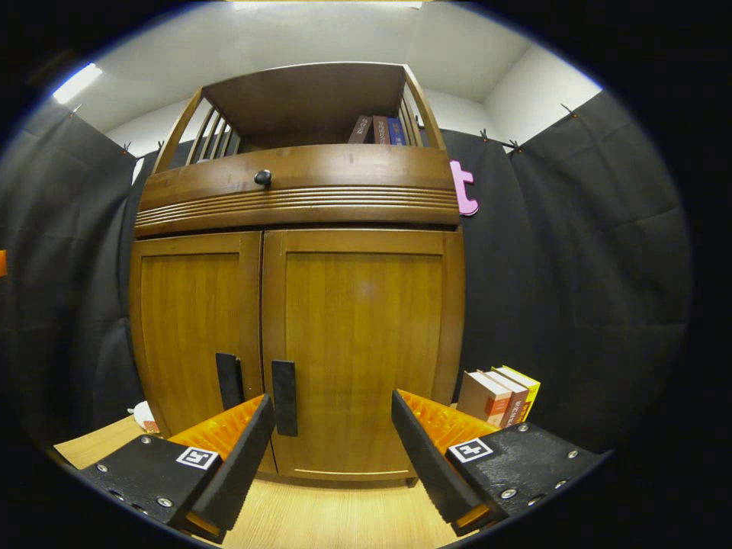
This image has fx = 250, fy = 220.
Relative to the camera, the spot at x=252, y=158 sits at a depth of 35.0 cm.
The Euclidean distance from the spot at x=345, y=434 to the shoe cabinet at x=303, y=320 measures 23.7 cm.
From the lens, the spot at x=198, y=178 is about 33.6 cm away.
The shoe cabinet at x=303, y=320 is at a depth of 33.5 cm.
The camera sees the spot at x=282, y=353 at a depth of 32.9 cm.
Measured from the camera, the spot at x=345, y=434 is 32.5 cm away.
